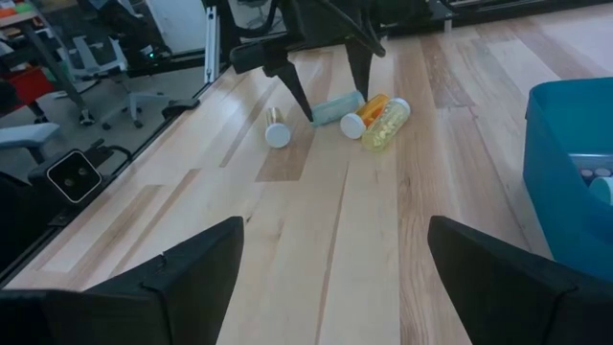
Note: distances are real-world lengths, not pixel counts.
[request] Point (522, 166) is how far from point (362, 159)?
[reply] about 0.129 meters
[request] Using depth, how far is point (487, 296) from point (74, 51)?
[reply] about 3.290 meters
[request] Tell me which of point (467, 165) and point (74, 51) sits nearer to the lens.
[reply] point (467, 165)
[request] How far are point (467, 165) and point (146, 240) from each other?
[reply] about 0.284 meters
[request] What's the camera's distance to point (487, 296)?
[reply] about 0.076 meters
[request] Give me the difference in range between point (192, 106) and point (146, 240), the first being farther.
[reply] about 0.217 meters
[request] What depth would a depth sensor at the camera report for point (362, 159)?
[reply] about 0.297 meters
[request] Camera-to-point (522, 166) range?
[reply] about 0.245 meters
